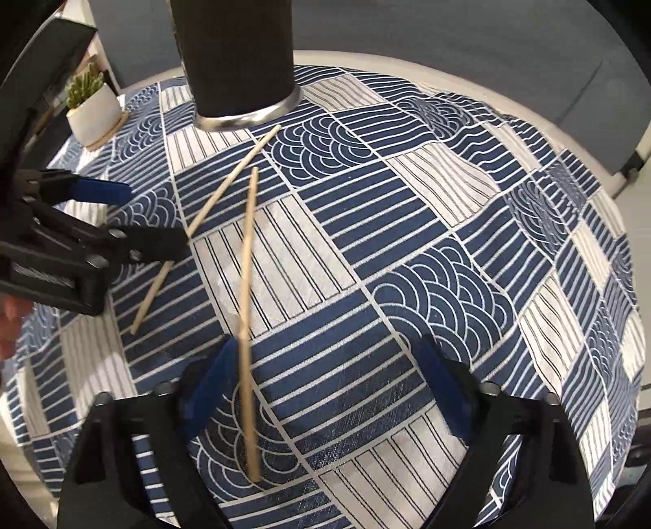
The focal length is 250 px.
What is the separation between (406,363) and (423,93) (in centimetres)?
29.8

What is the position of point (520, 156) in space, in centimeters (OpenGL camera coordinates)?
(21.8, 12.7, -19.2)

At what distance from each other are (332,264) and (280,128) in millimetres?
137

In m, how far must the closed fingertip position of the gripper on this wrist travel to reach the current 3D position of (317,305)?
0.019

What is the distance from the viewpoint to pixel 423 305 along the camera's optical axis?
0.426 ft

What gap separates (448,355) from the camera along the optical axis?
0.118 m

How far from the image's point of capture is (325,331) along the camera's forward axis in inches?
4.89

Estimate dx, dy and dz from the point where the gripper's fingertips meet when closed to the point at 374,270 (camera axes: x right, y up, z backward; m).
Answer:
(0.027, 0.036, -0.008)

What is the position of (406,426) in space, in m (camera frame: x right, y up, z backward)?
(0.042, -0.079, -0.104)

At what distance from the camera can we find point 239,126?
190 millimetres

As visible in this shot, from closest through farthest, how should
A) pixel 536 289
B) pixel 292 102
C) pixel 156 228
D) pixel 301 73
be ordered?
1. pixel 156 228
2. pixel 536 289
3. pixel 292 102
4. pixel 301 73

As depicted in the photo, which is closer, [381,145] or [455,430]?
[455,430]

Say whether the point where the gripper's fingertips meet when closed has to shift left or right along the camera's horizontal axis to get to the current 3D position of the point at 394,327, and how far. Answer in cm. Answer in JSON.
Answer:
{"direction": "right", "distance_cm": 3.6}

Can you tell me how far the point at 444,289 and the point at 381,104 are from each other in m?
0.199

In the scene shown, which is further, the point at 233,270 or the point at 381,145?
the point at 381,145

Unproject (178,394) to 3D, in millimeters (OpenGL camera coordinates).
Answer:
(-48, -41, -64)

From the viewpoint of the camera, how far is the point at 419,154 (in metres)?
0.179

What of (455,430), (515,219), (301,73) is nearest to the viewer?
(455,430)

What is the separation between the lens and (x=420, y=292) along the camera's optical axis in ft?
0.436

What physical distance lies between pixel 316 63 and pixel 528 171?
0.297m

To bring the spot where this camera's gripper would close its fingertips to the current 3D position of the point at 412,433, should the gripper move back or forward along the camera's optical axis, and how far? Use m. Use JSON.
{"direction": "back", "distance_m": 0.027}

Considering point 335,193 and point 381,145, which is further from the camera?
point 381,145

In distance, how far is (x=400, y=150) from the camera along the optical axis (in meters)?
0.181

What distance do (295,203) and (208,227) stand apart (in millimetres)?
59

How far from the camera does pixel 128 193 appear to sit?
155mm

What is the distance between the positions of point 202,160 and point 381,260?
0.533 feet

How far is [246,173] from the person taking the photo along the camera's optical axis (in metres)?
0.167
